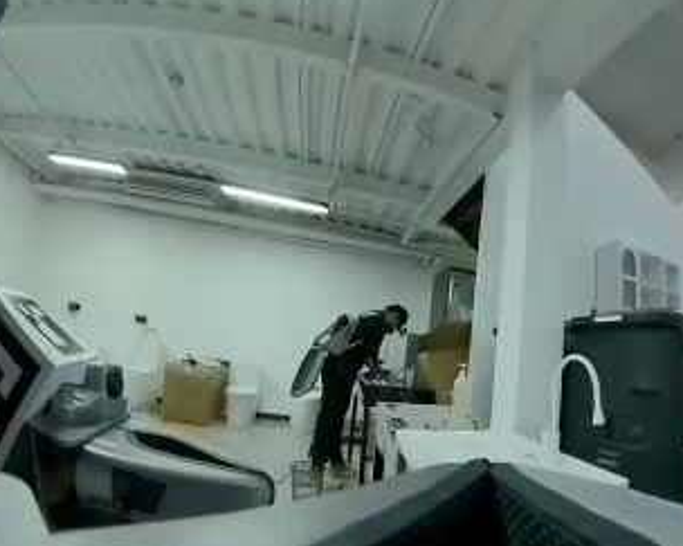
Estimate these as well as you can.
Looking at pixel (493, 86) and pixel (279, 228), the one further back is pixel (279, 228).
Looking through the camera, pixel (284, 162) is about 3.65 meters away.
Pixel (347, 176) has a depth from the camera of 3.60 meters.
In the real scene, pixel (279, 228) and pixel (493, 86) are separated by 3.47 meters, point to point.
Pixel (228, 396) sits 4.29 meters from the camera.
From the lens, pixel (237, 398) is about 4.26 meters away.
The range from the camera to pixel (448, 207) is 3.32 meters.
